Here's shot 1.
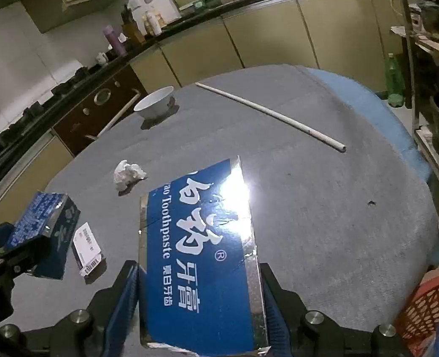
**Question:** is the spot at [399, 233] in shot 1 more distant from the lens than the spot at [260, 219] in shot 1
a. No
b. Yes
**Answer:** a. No

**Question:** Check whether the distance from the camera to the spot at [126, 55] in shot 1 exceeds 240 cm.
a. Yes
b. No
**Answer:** b. No

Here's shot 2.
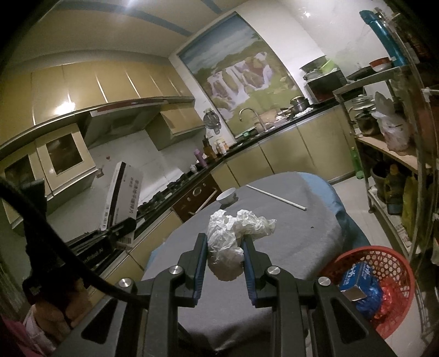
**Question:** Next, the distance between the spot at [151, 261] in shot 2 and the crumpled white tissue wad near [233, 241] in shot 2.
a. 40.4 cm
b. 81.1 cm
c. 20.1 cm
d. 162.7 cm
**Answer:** b. 81.1 cm

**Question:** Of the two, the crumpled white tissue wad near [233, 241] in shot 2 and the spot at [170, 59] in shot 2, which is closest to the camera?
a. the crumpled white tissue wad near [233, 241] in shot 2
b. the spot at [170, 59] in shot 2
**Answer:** a. the crumpled white tissue wad near [233, 241] in shot 2

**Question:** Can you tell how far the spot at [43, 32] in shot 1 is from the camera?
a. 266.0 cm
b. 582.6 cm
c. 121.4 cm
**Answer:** c. 121.4 cm

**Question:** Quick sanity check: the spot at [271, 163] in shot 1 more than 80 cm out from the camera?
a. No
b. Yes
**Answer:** a. No

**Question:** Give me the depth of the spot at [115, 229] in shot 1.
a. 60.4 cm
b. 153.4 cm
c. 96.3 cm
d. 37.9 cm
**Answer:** d. 37.9 cm

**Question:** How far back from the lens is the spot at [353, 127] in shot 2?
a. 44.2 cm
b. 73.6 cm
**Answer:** b. 73.6 cm

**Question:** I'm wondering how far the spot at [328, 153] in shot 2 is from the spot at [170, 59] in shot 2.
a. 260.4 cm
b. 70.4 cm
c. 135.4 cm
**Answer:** a. 260.4 cm

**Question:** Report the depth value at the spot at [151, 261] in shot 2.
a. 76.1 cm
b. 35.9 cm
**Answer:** a. 76.1 cm

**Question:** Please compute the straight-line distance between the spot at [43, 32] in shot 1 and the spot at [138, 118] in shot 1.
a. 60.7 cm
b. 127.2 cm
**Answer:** b. 127.2 cm

